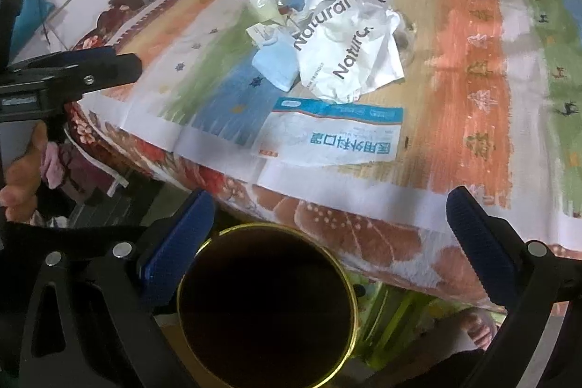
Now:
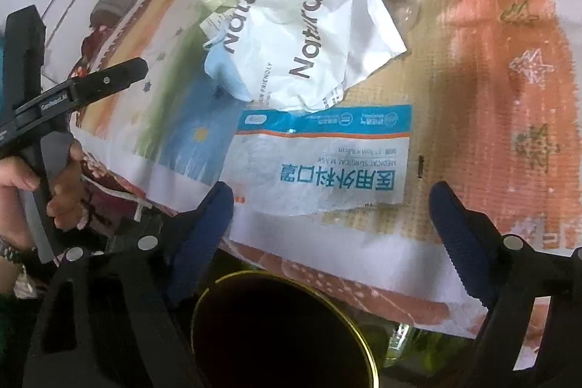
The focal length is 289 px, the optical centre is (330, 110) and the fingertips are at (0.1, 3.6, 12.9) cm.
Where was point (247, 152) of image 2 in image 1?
[284, 123]
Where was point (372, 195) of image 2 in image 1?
[374, 156]
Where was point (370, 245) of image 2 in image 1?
[370, 188]
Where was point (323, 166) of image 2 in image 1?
[343, 136]
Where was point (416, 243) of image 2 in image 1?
[401, 188]
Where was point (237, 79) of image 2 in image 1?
[284, 72]
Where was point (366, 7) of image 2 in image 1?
[387, 44]
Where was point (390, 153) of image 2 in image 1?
[388, 133]
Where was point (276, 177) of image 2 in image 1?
[307, 140]
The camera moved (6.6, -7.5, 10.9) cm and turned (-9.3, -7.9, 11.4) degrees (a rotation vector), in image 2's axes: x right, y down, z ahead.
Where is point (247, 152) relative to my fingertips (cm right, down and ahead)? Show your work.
Match in image 1: (284, 123)
Lens distortion: small
With the camera's turn undone = (284, 123) rotated by (9.3, 7.9, -11.4) degrees = (323, 81)
Shift in x = 323 − 247 = 76 px
Pixels from centre = 323 − 330 = -7 px
Depth = (focal length × move right − pixels from centre × move ahead) / shift = (289 × 6.6 − (-7) × 10.9) / 76 = (1907.4 − (-76.3)) / 76 = 1983.7 / 76 = 26.1 cm
Right of the camera ≈ -7.8 cm
Down from the camera ≈ 3.9 cm
Offset = (right, down, depth) − fingertips = (-7.8, 3.9, 26.1) − (0.1, 3.6, 12.9) = (-7.9, 0.3, 13.2) cm
Would closing now pinch that exact spot? no
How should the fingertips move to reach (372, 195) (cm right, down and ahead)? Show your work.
Match in image 1: (374, 156)
Lens distortion: small
With the camera's turn undone = (374, 156) rotated by (9.3, 7.9, -11.4) degrees = (419, 96)
Shift in y = 96 − 195 = -99 px
Pixels from centre = 96 − 110 = -14 px
Depth = (focal length × move down − pixels from centre × move ahead) / shift = (289 × (-7.5) − (-14) × 10.9) / (-99) = (-2167.5 − (-152.6)) / (-99) = -2014.9 / (-99) = 20.4 cm
Right of the camera ≈ 3.1 cm
Down from the camera ≈ 6.2 cm
Offset = (right, down, depth) − fingertips = (3.1, 6.2, 20.4) − (0.1, 3.6, 12.9) = (3.0, 2.6, 7.5) cm
Would closing now pinch that exact spot? no
